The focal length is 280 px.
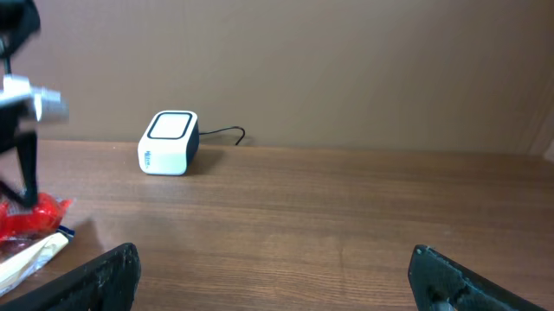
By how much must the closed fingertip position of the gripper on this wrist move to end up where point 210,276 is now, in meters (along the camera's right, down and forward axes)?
(-0.070, 0.101, 0.216)

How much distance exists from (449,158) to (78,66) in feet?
2.676

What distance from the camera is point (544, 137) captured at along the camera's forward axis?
587 millimetres

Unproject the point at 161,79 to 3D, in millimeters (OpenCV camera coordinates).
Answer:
(-242, -163, 599)

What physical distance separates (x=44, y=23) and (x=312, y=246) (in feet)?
2.224

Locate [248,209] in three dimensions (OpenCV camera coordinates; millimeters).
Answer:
(-40, 82, 424)

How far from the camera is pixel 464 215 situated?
413mm

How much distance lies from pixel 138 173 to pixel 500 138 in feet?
2.445

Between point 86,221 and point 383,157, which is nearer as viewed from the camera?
point 86,221

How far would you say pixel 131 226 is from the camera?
385 mm

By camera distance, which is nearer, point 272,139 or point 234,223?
point 234,223

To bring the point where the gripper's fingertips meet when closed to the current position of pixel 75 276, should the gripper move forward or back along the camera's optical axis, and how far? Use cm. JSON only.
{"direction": "back", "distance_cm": 2.7}

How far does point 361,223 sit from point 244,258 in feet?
0.565

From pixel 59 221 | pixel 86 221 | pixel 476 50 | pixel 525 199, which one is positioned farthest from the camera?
pixel 476 50

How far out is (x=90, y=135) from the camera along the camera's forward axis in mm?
670

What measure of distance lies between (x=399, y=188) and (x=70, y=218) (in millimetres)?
516

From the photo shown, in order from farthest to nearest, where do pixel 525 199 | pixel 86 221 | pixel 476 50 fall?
pixel 476 50 > pixel 525 199 > pixel 86 221

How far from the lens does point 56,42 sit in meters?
0.581

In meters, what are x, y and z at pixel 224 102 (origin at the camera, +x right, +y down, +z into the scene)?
(-0.108, -0.114, 0.610)

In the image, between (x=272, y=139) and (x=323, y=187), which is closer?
(x=323, y=187)

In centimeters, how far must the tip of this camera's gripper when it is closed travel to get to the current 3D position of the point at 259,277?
24.0

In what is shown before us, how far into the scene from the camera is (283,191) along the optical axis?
469mm

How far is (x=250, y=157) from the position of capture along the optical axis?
583 millimetres

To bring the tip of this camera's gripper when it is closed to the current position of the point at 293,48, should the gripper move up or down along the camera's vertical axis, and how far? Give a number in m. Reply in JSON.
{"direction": "up", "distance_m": 0.244}

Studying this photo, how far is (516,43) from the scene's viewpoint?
0.517 metres

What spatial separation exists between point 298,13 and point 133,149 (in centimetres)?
44.6

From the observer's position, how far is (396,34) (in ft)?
1.731
